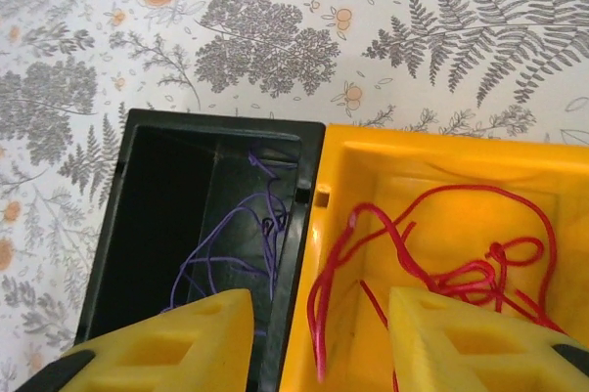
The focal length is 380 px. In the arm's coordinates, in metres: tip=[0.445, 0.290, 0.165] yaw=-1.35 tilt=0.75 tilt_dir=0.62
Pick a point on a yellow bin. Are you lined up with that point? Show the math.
Yellow bin: at (576, 190)
Spot straight below the gripper: (403, 274)
Offset right in the picture ≈ 0.083 m
Offset up in the picture ≈ 0.036 m
Picture right, in the arm's axes = (cos(yaw), sin(yaw)) = (cos(-1.35), sin(-1.35)) = (0.219, -0.976)
Picture up, in the arm's axes = (-sin(yaw), cos(yaw)) = (0.976, 0.219)
Move = offset right × picture right + offset up × picture up = 0.083 × (0.219, -0.976) + 0.036 × (0.976, 0.219) = (0.053, -0.073) m
Target = tip + move = (0.445, 0.290) + (0.053, -0.073) = (0.498, 0.217) m
Distance to move = √(0.053² + (-0.073)²) = 0.090 m
Lined up (within 0.02 m)? 0.090 ≥ 0.02, so no
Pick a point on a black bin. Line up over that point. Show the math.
Black bin: at (157, 209)
Spot straight below the gripper: (403, 274)
Offset right in the picture ≈ -0.140 m
Offset up in the picture ≈ 0.041 m
Picture right, in the arm's axes = (cos(yaw), sin(yaw)) = (cos(-1.35), sin(-1.35)) = (0.219, -0.976)
Picture up, in the arm's axes = (-sin(yaw), cos(yaw)) = (0.976, 0.219)
Move = offset right × picture right + offset up × picture up = -0.140 × (0.219, -0.976) + 0.041 × (0.976, 0.219) = (0.009, 0.146) m
Target = tip + move = (0.445, 0.290) + (0.009, 0.146) = (0.454, 0.436) m
Distance to move = √(0.009² + 0.146²) = 0.146 m
Already lined up (within 0.02 m)? 0.146 ≥ 0.02, so no
